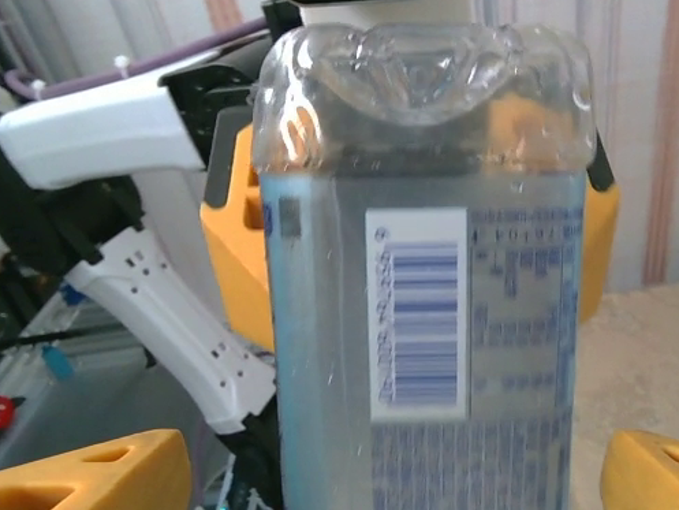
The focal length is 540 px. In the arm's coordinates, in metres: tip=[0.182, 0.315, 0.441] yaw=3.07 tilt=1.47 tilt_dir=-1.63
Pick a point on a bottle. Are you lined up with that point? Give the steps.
Bottle: at (424, 151)
Spot straight below the gripper: (395, 454)
Gap right in the image ~ 0.011 m
Gap up in the image ~ 0.010 m
Image right, in the arm's axes = (cos(yaw), sin(yaw)) = (cos(3.07), sin(3.07)) = (-0.997, 0.072)
Image up, in the arm's axes = (-sin(yaw), cos(yaw)) = (-0.072, -0.997)
Move = gap right * image right + gap up * image up = 0.011 * (-0.997, 0.072) + 0.010 * (-0.072, -0.997) = (-0.012, -0.009) m
Goal = tip + move = (0.182, 0.315) + (-0.012, -0.009) = (0.170, 0.306) m
Length of the move = sqrt((-0.012)**2 + (-0.009)**2) = 0.015 m
Lined up (within 0.02 m)? 0.015 < 0.02, so yes
